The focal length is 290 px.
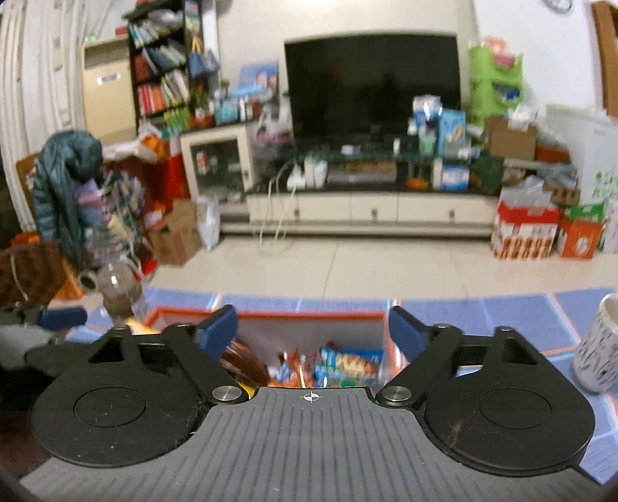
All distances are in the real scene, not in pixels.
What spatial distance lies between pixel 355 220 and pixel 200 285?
0.841m

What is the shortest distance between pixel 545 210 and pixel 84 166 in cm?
226.3

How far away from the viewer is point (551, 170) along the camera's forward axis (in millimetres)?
1124

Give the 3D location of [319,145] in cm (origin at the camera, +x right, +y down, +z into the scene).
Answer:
(1.7, -55.0, 158.6)

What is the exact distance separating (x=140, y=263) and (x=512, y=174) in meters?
2.057

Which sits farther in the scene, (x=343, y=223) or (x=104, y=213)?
(x=343, y=223)

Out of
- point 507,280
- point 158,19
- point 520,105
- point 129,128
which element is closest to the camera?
point 507,280

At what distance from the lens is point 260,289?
48.75 inches

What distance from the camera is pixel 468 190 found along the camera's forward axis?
1.297 m

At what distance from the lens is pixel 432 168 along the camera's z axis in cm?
136.5

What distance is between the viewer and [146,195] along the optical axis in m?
1.449

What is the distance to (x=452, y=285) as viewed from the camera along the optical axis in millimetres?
1126

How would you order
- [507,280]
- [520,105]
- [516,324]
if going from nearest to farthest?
[516,324], [507,280], [520,105]

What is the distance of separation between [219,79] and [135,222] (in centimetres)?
123.3

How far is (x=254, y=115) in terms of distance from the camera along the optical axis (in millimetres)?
1582

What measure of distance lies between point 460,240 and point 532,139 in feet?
2.389

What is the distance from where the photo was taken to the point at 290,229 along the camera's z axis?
155.9 centimetres

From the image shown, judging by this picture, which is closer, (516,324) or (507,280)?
(516,324)

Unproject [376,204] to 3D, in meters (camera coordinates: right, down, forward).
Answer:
(0.299, -0.191, 1.419)

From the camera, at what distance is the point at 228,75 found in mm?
1856

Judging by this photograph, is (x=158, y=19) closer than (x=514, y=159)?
No

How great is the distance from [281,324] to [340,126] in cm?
151.3

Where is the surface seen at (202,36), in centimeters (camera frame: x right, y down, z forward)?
(-85.0, -152.8, 162.0)
